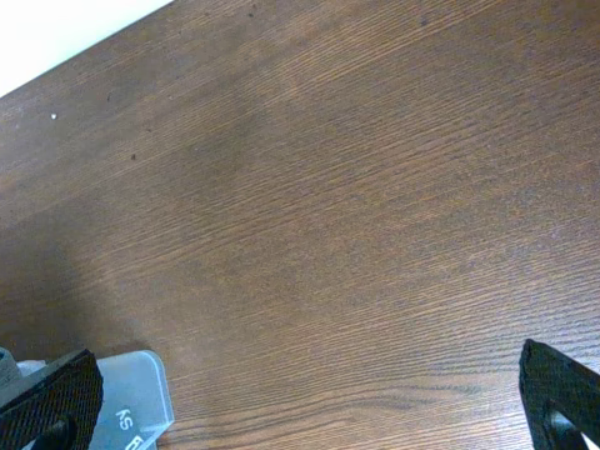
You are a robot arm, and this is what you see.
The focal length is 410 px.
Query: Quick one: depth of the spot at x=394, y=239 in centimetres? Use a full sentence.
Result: The estimated depth of the spot at x=394, y=239 from the camera is 32.9 centimetres.
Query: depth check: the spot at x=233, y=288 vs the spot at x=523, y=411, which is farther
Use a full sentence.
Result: Out of the spot at x=233, y=288 and the spot at x=523, y=411, the one further from the camera is the spot at x=233, y=288.
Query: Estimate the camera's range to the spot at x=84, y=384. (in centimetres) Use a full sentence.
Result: The camera depth at the spot at x=84, y=384 is 8.2 centimetres.
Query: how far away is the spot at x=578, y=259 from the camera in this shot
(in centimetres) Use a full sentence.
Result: The spot at x=578, y=259 lies at roughly 29.5 centimetres from the camera.
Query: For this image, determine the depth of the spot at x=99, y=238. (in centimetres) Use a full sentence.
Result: The distance between the lens and the spot at x=99, y=238 is 40.1 centimetres.
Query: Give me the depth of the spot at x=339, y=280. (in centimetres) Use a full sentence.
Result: The image puts the spot at x=339, y=280 at a depth of 33.7 centimetres.
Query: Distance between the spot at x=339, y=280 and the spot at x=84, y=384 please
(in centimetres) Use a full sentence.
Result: The spot at x=84, y=384 lies at a distance from the spot at x=339, y=280 of about 26.7 centimetres.
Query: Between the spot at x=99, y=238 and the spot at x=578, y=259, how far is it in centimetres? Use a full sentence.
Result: The 3D distance between the spot at x=578, y=259 and the spot at x=99, y=238 comes to 41.6 centimetres.
